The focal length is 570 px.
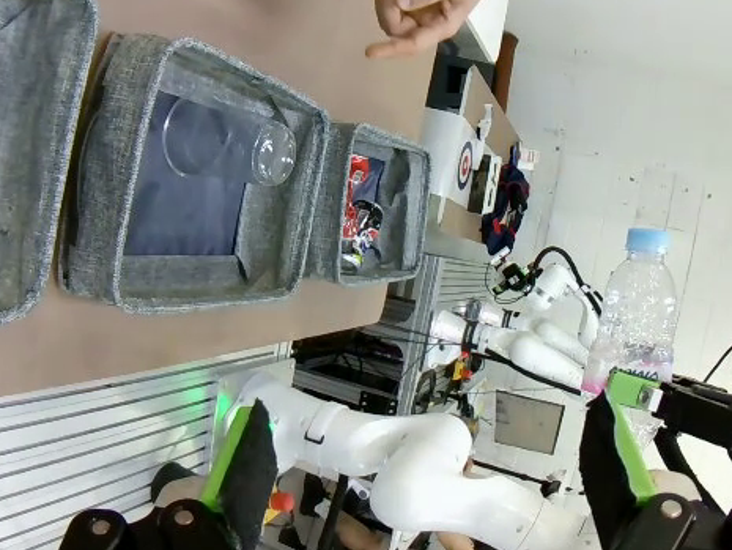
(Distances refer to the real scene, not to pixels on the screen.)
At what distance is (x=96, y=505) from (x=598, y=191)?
3.270 metres

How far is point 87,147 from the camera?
41.4 cm

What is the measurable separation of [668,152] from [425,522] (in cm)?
310.5

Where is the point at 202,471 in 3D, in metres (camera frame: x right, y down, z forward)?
(-0.288, 0.343, 0.933)

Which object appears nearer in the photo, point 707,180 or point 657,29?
point 657,29

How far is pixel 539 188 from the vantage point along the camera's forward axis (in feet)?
11.364

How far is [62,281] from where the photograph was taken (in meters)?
0.440

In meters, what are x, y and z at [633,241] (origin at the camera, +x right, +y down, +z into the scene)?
(0.194, -0.024, 0.383)

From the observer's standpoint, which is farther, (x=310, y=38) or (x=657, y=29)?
(x=657, y=29)

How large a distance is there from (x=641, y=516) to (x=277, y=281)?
0.590 meters

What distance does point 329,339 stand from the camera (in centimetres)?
247.9

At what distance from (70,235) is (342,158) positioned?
0.381 m

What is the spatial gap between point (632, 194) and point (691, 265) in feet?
1.865

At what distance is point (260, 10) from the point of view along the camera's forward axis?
1.951 ft

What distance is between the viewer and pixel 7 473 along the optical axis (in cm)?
55.0

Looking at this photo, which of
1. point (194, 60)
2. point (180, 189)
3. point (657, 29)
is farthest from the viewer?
point (657, 29)

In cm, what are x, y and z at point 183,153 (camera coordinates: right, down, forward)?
(-18.3, -12.0, 54.1)

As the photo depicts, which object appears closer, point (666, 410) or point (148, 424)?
point (666, 410)

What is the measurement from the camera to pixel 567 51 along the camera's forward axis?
10.809ft

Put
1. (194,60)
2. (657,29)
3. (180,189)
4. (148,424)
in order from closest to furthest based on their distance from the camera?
(194,60)
(180,189)
(148,424)
(657,29)

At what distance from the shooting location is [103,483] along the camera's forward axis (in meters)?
0.701

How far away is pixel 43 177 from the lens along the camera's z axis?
0.332m

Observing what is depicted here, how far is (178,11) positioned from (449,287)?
1792mm
